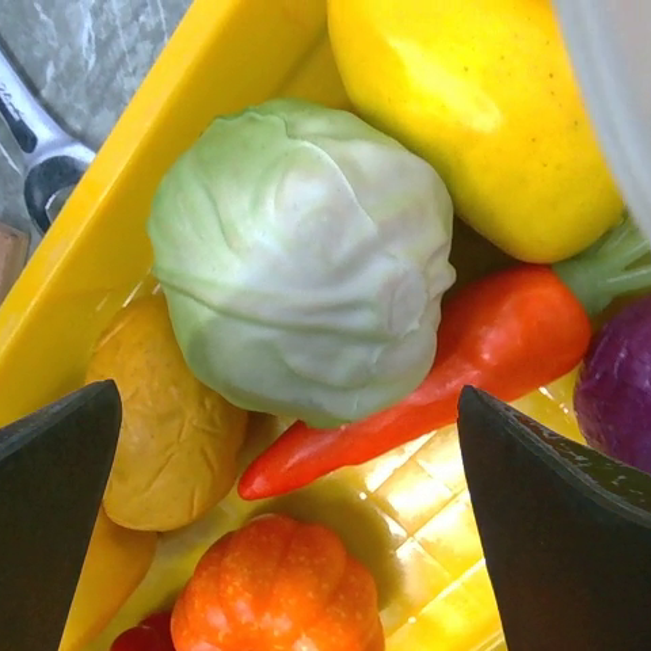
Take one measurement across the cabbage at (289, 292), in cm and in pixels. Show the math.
Real span ≈ 8.4 cm
Endpoints: (259, 409), (337, 110)
Span in the image = √((337 - 259)² + (409 - 110)²) = 309 px
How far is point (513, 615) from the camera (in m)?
0.109
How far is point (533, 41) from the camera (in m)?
0.154
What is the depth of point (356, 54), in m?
0.173
